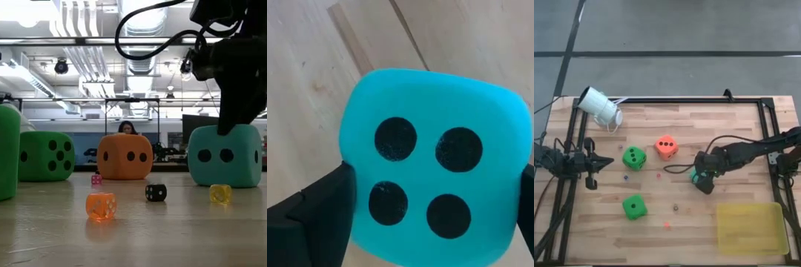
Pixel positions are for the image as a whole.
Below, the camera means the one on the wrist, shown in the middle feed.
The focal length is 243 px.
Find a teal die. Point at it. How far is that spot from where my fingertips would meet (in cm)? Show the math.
Where the fingertips would meet: at (438, 173), depth ~ 10.9 cm
Teal die: at (434, 165), depth ~ 9.2 cm
Ahead = object depth - fingertip depth = 9.2 - 10.9 = -1.7 cm
Right of the fingertips ~ -0.3 cm
Down from the fingertips ~ -0.6 cm
Straight-line distance = sqrt(ahead**2 + right**2 + down**2) = sqrt((-1.7)**2 + (-0.3)**2 + (-0.6)**2) = 1.8 cm
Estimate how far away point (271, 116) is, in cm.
18.3
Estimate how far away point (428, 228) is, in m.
0.094
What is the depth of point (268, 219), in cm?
5.8
